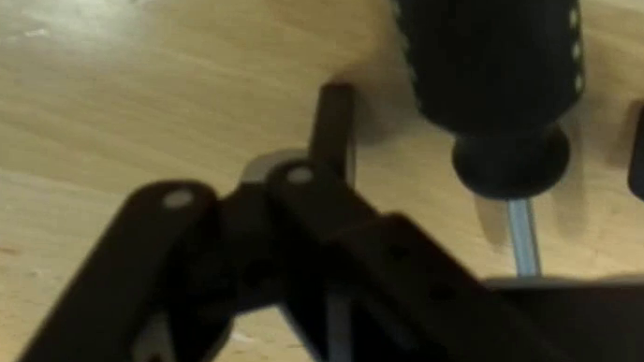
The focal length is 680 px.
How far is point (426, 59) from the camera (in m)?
0.129
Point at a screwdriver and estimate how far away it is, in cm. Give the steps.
Location: (485, 27)
Edge pixels: (413, 87), (582, 65)
Size in the image = √((582 − 413)² + (87 − 65)²) = 170 px
True size ≈ 3.3 cm
Distance = focal length × true size / size in the image = 680 × 3.3 / 170 = 13.2 cm
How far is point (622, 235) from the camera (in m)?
0.175
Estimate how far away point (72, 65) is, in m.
0.161
